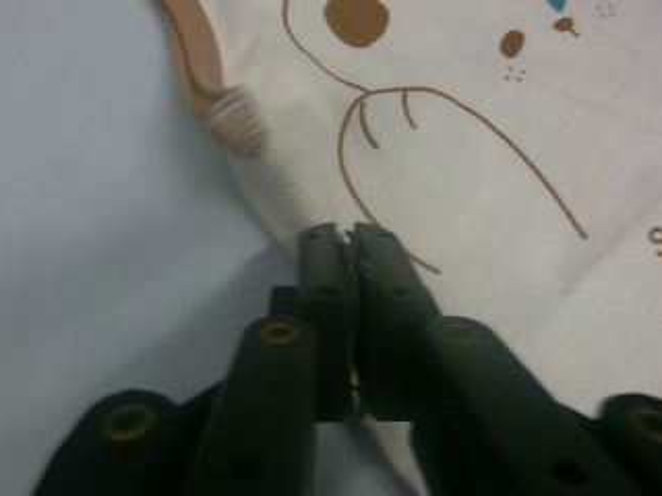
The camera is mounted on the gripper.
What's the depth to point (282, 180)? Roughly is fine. 10 centimeters
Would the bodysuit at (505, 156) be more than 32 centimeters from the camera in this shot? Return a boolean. False
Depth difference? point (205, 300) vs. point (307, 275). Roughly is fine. 2 centimeters
